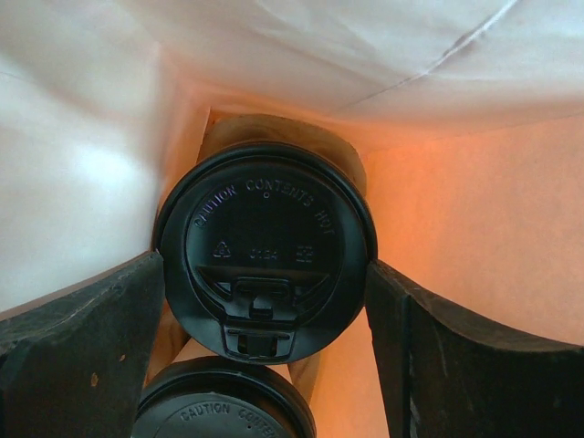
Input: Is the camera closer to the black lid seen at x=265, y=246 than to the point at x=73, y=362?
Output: No
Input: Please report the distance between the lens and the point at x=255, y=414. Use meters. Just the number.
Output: 0.149
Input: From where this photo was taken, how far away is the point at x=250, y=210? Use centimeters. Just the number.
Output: 13.6
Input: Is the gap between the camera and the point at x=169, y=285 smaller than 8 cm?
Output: No
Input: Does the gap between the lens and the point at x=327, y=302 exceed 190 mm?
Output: No
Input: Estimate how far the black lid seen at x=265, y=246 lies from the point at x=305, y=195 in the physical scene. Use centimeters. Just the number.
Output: 2.3
